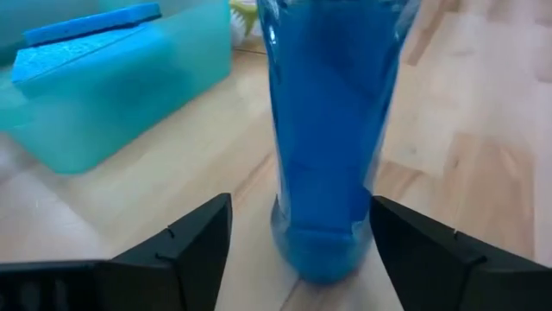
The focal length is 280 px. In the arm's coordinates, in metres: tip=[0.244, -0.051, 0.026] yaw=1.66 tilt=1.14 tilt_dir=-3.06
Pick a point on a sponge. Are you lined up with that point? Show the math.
Sponge: pixel (125, 17)
Where the gripper would land if it went straight down: (304, 207)
Error right in the image ≈ -0.146 m
Error up in the image ≈ 0.198 m
Image right, in the arm's axes = (cos(yaw), sin(yaw)) = (cos(1.66), sin(1.66)) = (-0.089, 0.996)
Image up, in the arm's axes = (-sin(yaw), cos(yaw)) = (-0.996, -0.089)
Move = error right · image right + error up · image up = -0.146 · (-0.089, 0.996) + 0.198 · (-0.996, -0.089) = (-0.184, -0.163) m
New position = tip + move = (0.244, -0.051) + (-0.184, -0.163) = (0.060, -0.214) m
Length of the move = √((-0.184)² + (-0.163)²) = 0.246 m
Lined up (within 0.02 m)? 0.246 ≥ 0.02, so no
